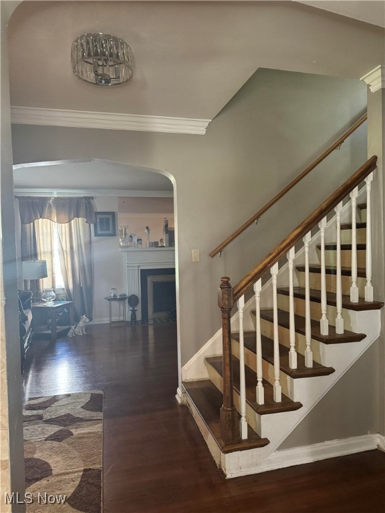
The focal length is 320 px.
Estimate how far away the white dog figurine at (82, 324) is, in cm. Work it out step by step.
Edges: (84, 315), (79, 335)
True span ≈ 36.5 cm
Span in the image = √((84 − 79)² + (335 − 315)²) = 21 px
Distance = focal length × true span ÷ span in the image = 320 × 36.5 ÷ 21 = 556.2 cm
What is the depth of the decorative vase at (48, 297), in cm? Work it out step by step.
Edges: (48, 288), (48, 306)
True span ≈ 30.3 cm
Span in the image = 306 − 288 = 18 px
Distance = focal length × true span ÷ span in the image = 320 × 30.3 ÷ 18 = 538.7 cm
